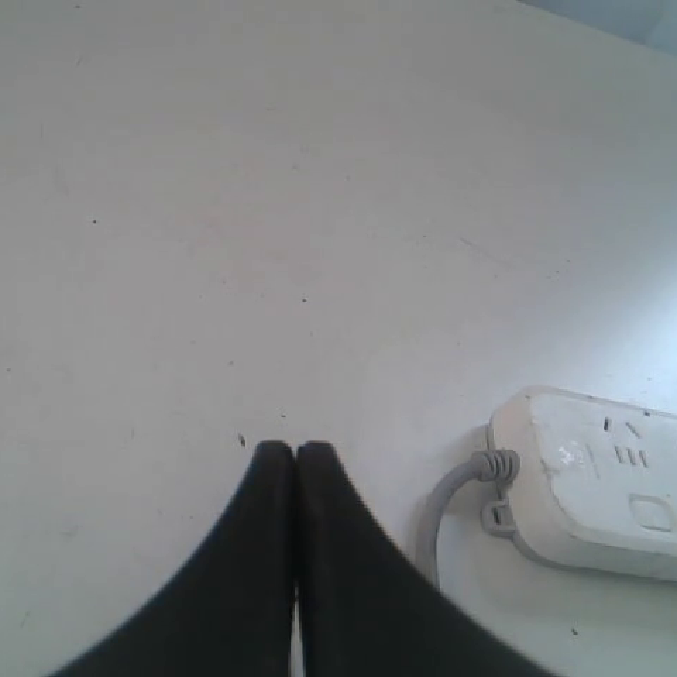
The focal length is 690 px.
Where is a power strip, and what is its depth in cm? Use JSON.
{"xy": [624, 487], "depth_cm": 26.0}
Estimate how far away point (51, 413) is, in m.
0.22
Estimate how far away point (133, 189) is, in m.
0.30
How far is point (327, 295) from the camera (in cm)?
30.6
